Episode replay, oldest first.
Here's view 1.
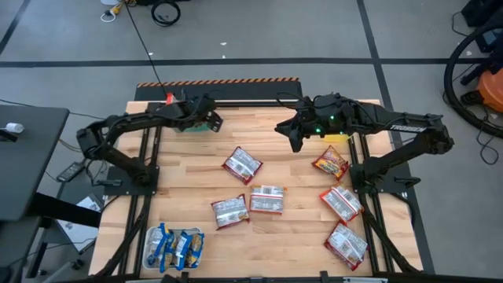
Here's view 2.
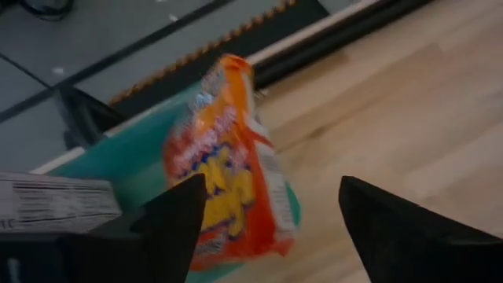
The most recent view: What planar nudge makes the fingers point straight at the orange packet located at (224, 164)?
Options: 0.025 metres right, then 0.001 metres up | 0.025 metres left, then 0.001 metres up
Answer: 0.025 metres left, then 0.001 metres up
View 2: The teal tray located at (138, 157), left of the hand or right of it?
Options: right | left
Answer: left
